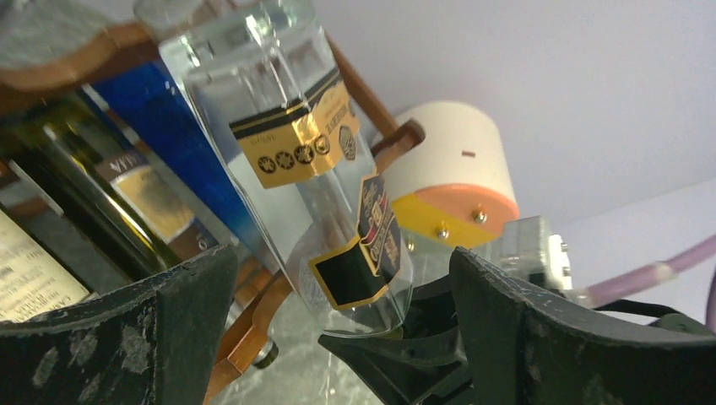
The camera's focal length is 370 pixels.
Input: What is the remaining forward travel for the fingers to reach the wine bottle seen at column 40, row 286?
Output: ~1.9 cm
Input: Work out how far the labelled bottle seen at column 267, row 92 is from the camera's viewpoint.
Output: ~15.3 cm
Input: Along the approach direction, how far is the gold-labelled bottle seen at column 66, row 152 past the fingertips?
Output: ~11.0 cm
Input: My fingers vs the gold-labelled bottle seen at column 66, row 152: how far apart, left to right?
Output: left: 20.4 cm
